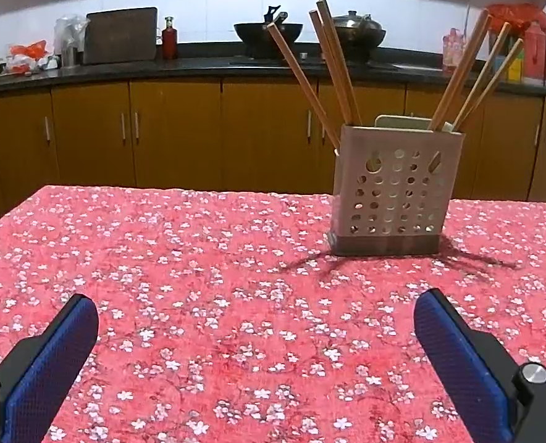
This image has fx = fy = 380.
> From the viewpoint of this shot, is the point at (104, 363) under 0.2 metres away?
no
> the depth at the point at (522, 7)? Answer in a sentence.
The estimated depth of the point at (522, 7) from the camera is 1.66 metres.
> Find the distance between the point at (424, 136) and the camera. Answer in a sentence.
Relative to the camera, the point at (424, 136) sits at a depth of 0.35 metres.
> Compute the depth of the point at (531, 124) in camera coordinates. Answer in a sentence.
The point at (531, 124) is at a depth of 1.54 metres.
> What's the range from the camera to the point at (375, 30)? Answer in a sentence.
The picture puts the point at (375, 30) at a depth of 1.53 metres.
